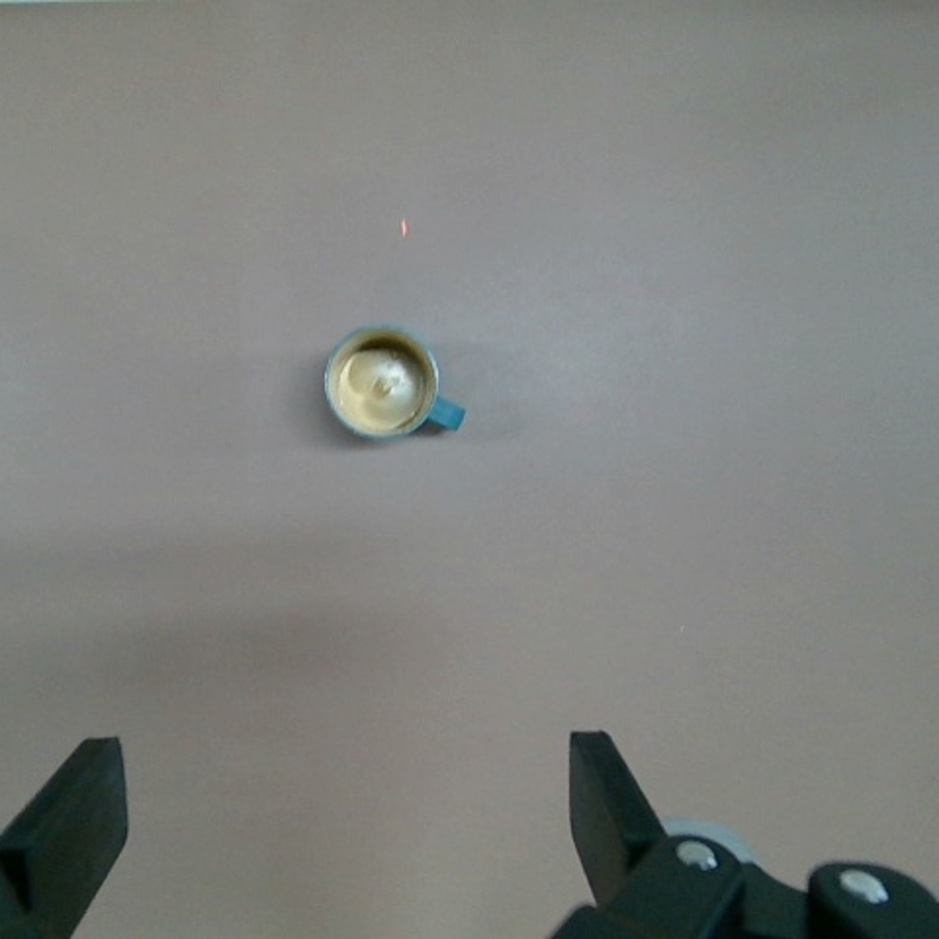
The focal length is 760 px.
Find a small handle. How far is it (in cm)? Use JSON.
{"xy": [447, 415], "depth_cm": 61.3}
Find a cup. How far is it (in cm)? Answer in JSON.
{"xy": [382, 376], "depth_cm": 63.0}
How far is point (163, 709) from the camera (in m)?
0.649
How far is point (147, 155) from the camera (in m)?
0.622
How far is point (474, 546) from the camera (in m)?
0.640
